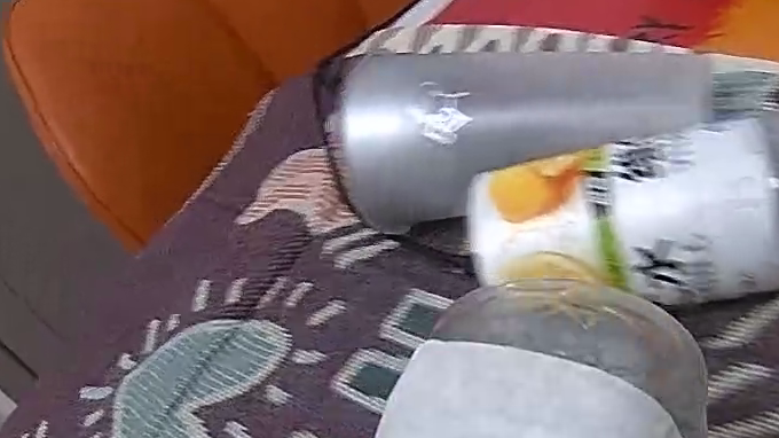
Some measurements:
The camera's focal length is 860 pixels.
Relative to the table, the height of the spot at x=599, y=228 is 5.0 cm.
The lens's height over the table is 23.8 cm.
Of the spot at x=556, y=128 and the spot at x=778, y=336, the spot at x=778, y=336 is lower.
